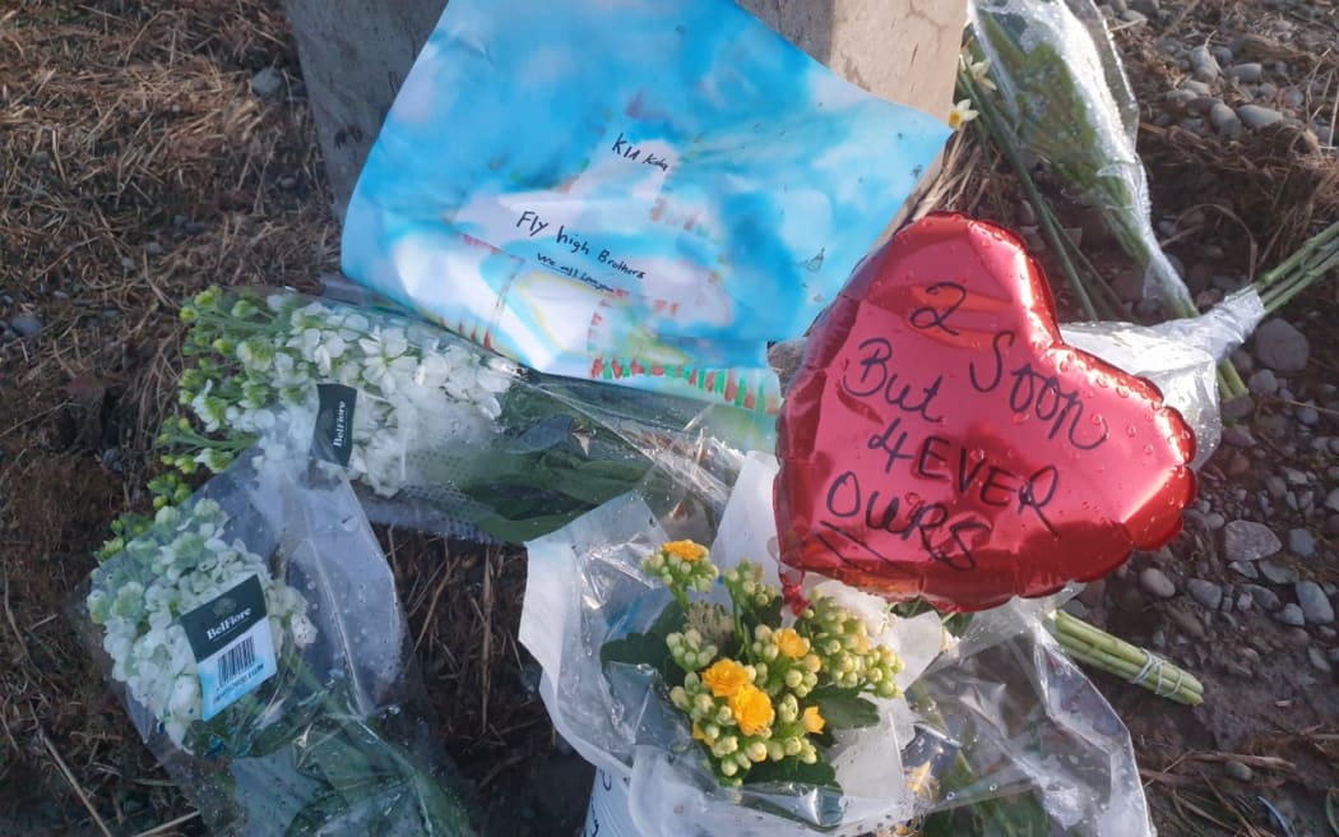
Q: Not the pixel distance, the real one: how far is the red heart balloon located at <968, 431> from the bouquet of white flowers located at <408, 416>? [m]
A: 0.41 meters
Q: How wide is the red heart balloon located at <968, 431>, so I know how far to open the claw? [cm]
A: 20 centimeters
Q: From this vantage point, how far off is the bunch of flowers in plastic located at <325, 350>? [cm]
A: 86 centimeters
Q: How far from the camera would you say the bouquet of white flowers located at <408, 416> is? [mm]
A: 875 millimeters
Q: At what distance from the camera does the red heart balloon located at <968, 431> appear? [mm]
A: 623 millimeters
